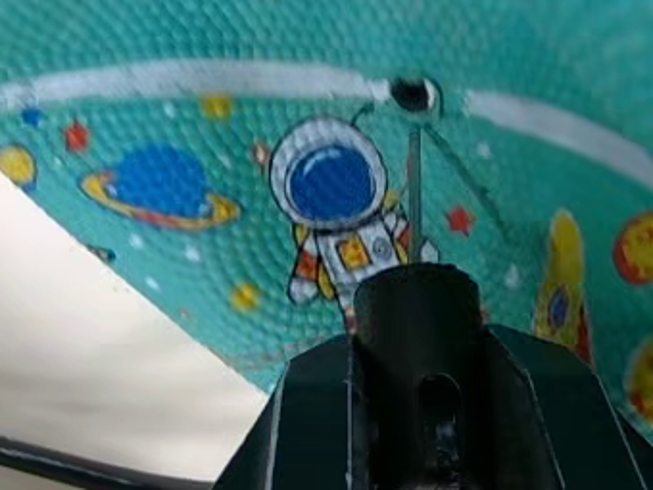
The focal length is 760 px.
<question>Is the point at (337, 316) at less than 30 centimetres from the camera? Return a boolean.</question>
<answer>true</answer>
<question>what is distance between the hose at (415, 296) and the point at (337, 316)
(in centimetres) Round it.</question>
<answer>3 centimetres</answer>
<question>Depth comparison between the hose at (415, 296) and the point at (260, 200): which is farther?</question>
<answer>the point at (260, 200)</answer>
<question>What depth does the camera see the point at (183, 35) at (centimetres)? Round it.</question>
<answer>11 centimetres</answer>
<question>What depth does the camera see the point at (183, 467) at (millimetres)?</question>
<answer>198 millimetres</answer>
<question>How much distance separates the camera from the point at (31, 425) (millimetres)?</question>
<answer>207 millimetres</answer>
